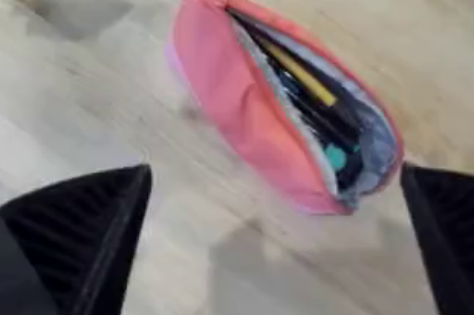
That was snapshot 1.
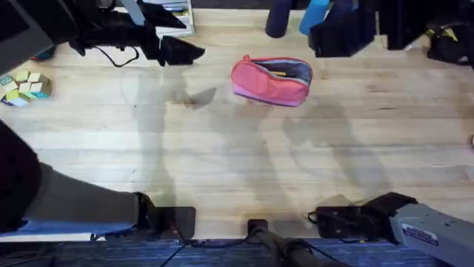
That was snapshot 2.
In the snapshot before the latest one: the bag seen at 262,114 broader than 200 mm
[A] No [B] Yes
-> [A] No
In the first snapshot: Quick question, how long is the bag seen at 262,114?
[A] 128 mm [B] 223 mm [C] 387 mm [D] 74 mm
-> [B] 223 mm
